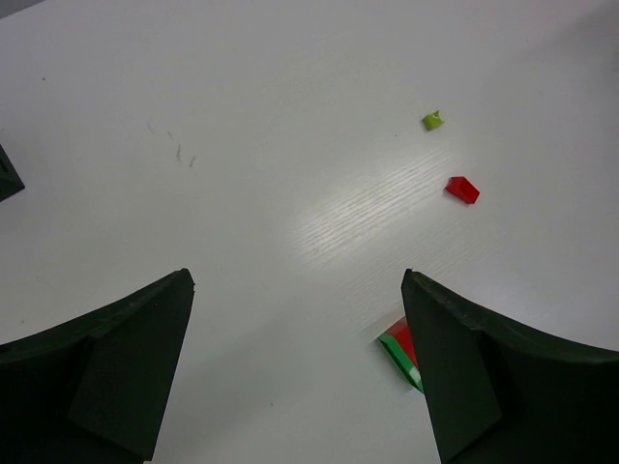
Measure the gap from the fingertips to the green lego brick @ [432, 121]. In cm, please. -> approximately 34.4 cm
